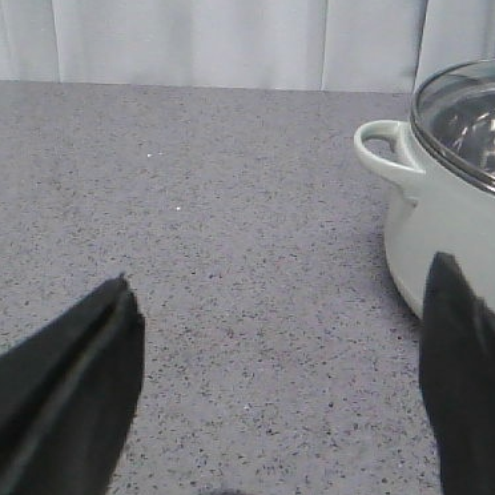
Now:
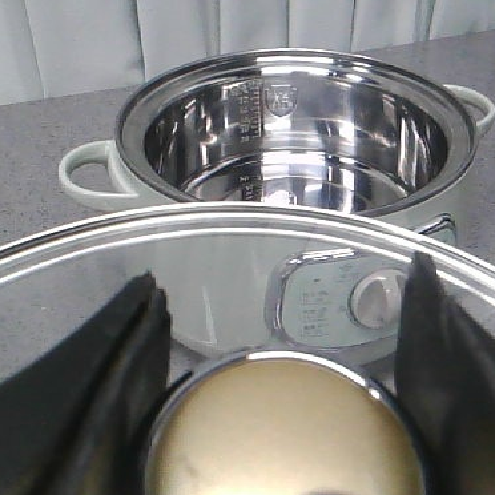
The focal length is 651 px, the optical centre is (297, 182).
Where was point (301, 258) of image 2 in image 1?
out of view
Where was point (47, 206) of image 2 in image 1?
[313, 181]
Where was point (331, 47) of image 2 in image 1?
out of view
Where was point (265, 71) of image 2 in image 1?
out of view
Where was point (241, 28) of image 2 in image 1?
out of view
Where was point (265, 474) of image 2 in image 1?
out of view
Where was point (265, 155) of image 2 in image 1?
out of view
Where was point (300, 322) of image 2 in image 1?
out of view
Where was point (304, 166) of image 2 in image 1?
out of view
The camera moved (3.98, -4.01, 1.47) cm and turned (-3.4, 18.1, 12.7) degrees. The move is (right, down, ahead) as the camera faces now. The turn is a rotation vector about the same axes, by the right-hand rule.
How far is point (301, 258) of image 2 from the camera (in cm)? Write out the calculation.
Same point in image 1: out of view, so can't triangulate
Estimated depth ≈ 34.0 cm
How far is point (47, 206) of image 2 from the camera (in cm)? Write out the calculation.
Same point in image 1: (313, 181)
Lens distortion: small
Corrected for the turn = (313, 181) rotated by (3.4, -18.1, -12.7) degrees = (98, 161)
Disparity in x = 98 - 47 = 51 px
Pixels from centre = 98 - 297 = -199 px
Depth = (focal length · move right - pixels from centre · move ahead) / disparity = (651 · 3.98 - (-199) · 1.47) / 51 = (2590.98 - (-292.53)) / 51 = 2883.51 / 51 = 56.5 cm
